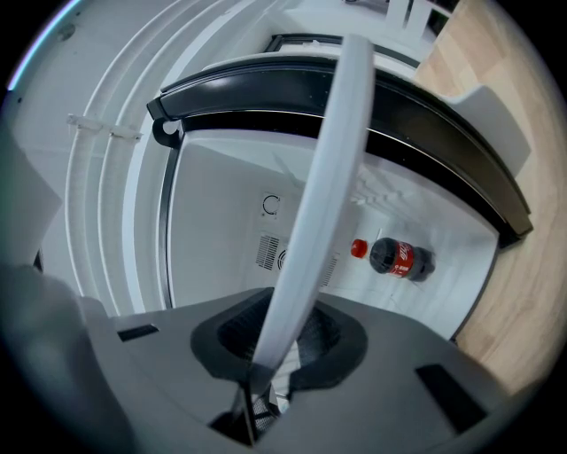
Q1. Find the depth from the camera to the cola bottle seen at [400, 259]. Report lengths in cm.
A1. 15.7 centimeters

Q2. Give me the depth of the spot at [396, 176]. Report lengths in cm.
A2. 8.3 centimeters

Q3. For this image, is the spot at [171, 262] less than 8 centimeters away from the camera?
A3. No

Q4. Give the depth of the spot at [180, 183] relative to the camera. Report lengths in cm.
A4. 13.0 centimeters

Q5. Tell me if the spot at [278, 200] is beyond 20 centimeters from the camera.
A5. Yes

